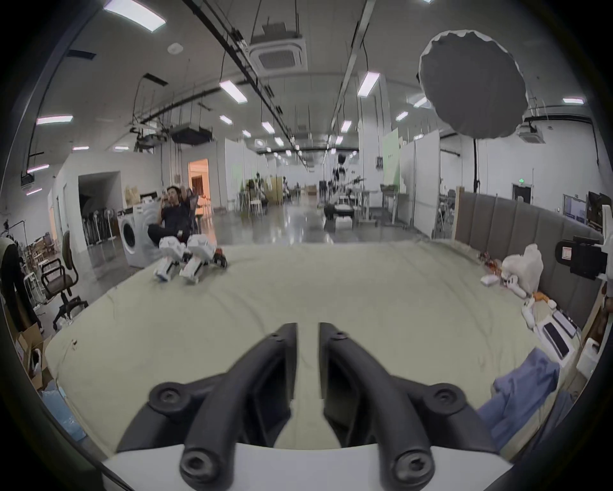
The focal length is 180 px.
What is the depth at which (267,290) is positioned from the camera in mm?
596

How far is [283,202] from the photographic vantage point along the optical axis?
6772mm

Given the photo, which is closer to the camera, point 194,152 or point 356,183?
point 356,183

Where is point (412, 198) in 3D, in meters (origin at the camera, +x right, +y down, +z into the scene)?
(2.150, -0.975, 3.226)

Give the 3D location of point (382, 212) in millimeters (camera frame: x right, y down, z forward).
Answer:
(2049, -922, 4598)

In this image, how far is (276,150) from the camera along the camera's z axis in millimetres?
6529

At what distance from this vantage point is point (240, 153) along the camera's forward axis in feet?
20.238

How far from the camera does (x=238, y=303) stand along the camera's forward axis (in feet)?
1.695

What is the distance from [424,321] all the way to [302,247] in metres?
0.738

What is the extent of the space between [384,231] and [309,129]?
19.775 feet

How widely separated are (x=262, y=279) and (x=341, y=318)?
34.4 cm

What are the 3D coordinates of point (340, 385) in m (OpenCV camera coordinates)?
(0.015, 0.062, 0.065)

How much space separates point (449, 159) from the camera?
5.699m

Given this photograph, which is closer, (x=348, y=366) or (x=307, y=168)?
(x=348, y=366)

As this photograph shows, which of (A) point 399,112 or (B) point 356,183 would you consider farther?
(A) point 399,112

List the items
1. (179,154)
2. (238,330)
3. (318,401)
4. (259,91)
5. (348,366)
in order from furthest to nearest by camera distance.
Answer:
(179,154)
(259,91)
(238,330)
(318,401)
(348,366)

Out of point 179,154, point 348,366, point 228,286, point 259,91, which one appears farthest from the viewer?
point 179,154

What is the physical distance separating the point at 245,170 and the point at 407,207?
5841mm

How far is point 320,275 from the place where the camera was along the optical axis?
0.692 metres

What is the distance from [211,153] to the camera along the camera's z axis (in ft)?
18.841

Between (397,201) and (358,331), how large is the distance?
423.3 centimetres

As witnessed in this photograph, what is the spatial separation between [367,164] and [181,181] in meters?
6.993

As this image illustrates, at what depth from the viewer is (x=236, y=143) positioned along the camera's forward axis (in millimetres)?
5989
